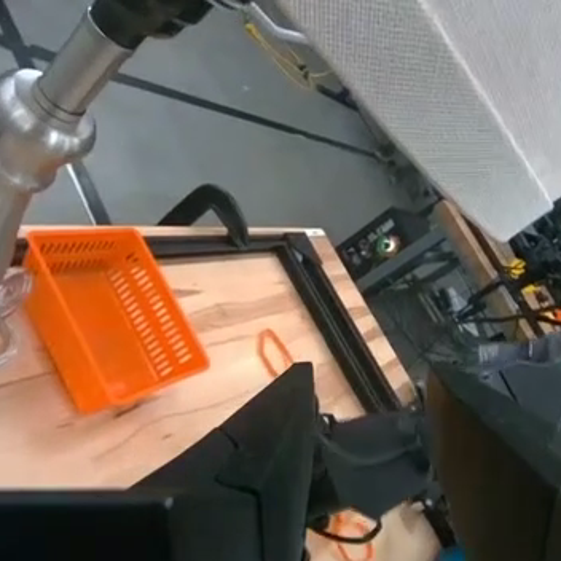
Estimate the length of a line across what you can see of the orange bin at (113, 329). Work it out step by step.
True size ≈ 11.7 cm
Edges: (41, 340), (161, 277)
Size in the image = √((161 - 41)² + (340 - 277)²) = 136 px
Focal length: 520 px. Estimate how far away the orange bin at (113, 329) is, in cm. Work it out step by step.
Depth = focal length × true size / size in the image = 520 × 11.7 / 136 = 44.7 cm
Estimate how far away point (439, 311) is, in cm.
310.4
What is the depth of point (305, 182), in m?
3.239
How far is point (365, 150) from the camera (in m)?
4.682
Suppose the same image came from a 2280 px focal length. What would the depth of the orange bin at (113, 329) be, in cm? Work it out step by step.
Depth = focal length × true size / size in the image = 2280 × 11.7 / 136 = 196.1 cm
